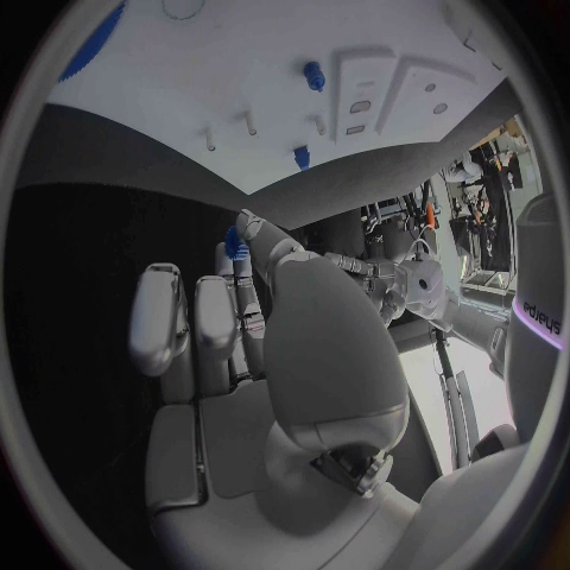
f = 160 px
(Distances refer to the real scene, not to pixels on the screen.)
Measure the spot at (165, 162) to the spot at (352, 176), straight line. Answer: Approx. 354 mm
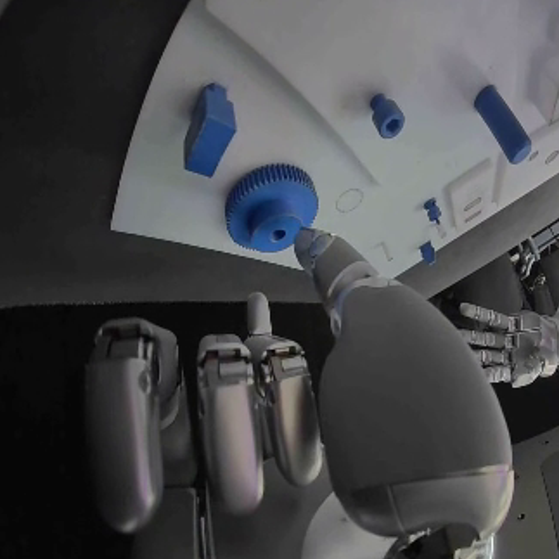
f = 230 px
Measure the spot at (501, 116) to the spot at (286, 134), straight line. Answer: Approx. 116 mm
